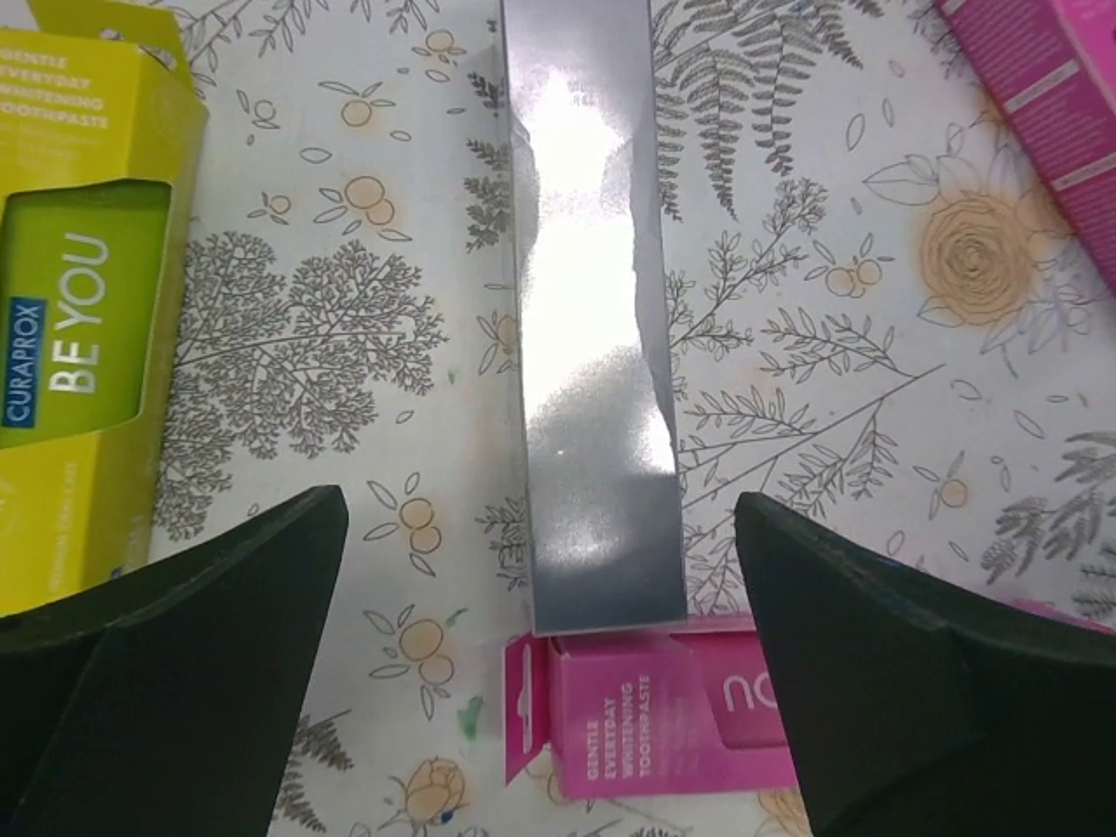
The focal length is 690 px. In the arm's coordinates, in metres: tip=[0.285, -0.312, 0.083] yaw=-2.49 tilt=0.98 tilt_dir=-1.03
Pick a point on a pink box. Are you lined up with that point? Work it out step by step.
Pink box: pixel (1043, 53)
Where the gripper would land, going straight down: (530, 506)
Error right in the picture ≈ 0.153 m
Error up in the picture ≈ 0.133 m
Picture right, in the arm's axes = (cos(yaw), sin(yaw)) = (cos(-2.49), sin(-2.49)) = (-0.795, -0.606)
Picture up, in the arm's axes = (-sin(yaw), cos(yaw)) = (0.606, -0.795)
Move = error right × picture right + error up × picture up = 0.153 × (-0.795, -0.606) + 0.133 × (0.606, -0.795) = (-0.041, -0.198) m
Goal = tip + move = (0.285, -0.312) + (-0.041, -0.198) = (0.244, -0.510) m
Distance to move = √((-0.041)² + (-0.198)²) = 0.202 m
Lined up (within 0.02 m)? 0.202 ≥ 0.02, so no
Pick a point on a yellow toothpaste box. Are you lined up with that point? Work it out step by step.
Yellow toothpaste box: pixel (102, 114)
Where the gripper would land, going straight down: (530, 506)
Error right in the picture ≈ -0.105 m
Error up in the picture ≈ 0.094 m
Picture right, in the arm's axes = (cos(yaw), sin(yaw)) = (cos(-2.49), sin(-2.49)) = (-0.795, -0.606)
Picture up, in the arm's axes = (-sin(yaw), cos(yaw)) = (0.606, -0.795)
Move = error right × picture right + error up × picture up = -0.105 × (-0.795, -0.606) + 0.094 × (0.606, -0.795) = (0.140, -0.011) m
Goal = tip + move = (0.285, -0.312) + (0.140, -0.011) = (0.425, -0.323) m
Distance to move = √(0.140² + (-0.011)²) = 0.140 m
Lined up (within 0.02 m)? 0.140 ≥ 0.02, so no
